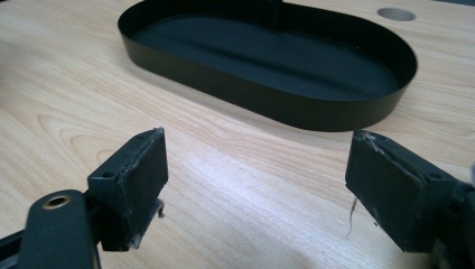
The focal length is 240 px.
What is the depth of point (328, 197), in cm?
14.5
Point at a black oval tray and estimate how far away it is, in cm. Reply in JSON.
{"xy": [304, 64], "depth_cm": 24.6}
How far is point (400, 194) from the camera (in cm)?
7.1
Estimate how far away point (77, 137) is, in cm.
18.1
